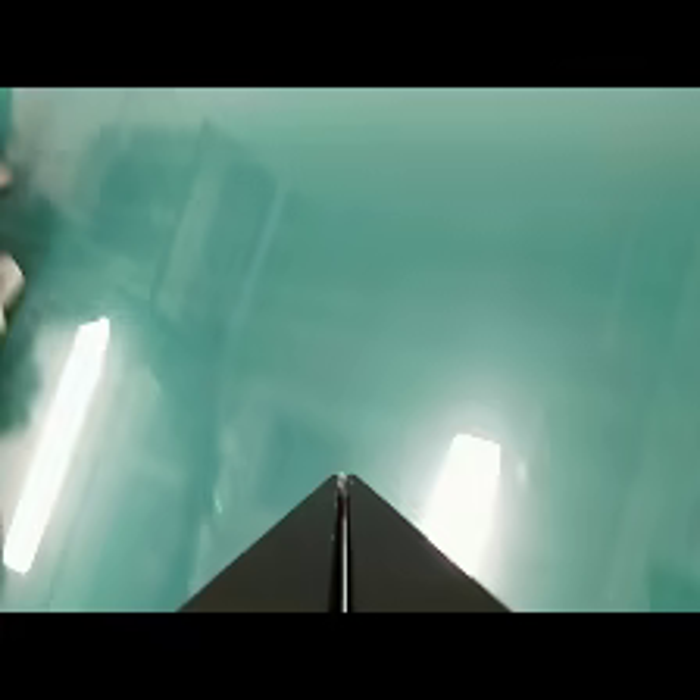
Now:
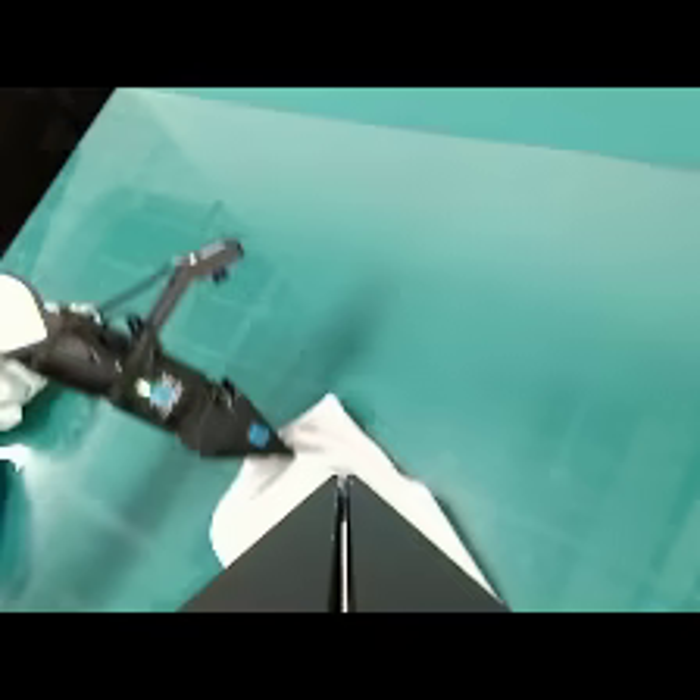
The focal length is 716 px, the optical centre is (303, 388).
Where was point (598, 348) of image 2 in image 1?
[574, 192]
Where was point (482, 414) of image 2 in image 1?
[445, 304]
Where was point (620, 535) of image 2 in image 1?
[630, 423]
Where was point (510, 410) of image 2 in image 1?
[478, 293]
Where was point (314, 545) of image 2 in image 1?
on the gripper
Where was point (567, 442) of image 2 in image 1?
[550, 318]
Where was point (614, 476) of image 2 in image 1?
[613, 350]
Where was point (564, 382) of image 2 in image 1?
[537, 245]
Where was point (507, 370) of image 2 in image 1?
[468, 244]
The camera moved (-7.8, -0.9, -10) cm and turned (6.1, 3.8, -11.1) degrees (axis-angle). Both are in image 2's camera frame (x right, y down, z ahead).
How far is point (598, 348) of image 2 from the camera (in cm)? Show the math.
In image 1: (574, 192)
Lens distortion: small
Without the rotation = (574, 192) rotated by (-6.1, -3.8, 11.1) degrees = (540, 324)
Shift in x = 540 - 598 = -58 px
Pixels from centre = 540 - 303 = 237 px
Depth = (focal length × move right - pixels from centre × move ahead) / shift = (716 × (-7.8) - 237 × (-10)) / (-58) = (-5584.8 - (-2370)) / (-58) = -3214.8 / (-58) = 55.4 cm
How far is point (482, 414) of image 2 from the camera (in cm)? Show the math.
In image 1: (445, 304)
Lens distortion: small
Without the rotation = (445, 304) rotated by (-6.1, -3.8, 11.1) degrees = (402, 405)
Shift in x = 402 - 482 = -80 px
Pixels from centre = 402 - 303 = 99 px
Depth = (focal length × move right - pixels from centre × move ahead) / shift = (716 × (-7.8) - 99 × (-10)) / (-80) = (-5584.8 - (-990)) / (-80) = -4594.8 / (-80) = 57.4 cm
